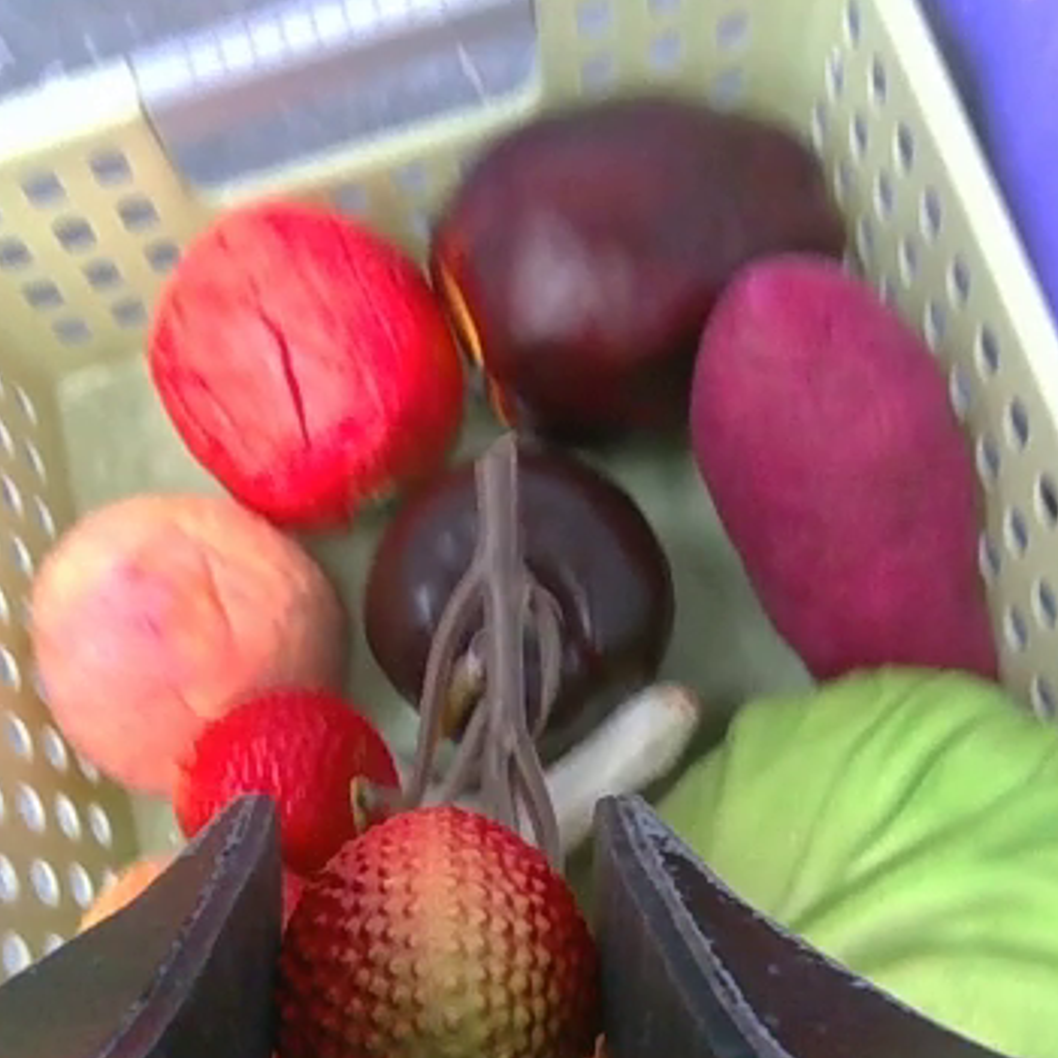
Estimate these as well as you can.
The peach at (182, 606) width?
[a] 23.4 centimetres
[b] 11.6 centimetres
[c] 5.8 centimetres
[c] 5.8 centimetres
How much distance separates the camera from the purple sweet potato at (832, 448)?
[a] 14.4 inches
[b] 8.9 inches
[b] 8.9 inches
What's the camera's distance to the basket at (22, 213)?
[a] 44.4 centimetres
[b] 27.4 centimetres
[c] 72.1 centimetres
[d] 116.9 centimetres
[b] 27.4 centimetres
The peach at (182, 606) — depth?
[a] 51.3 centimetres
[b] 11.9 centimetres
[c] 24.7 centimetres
[c] 24.7 centimetres
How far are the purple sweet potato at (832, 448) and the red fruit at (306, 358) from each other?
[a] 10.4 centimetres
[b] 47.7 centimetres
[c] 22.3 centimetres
[a] 10.4 centimetres
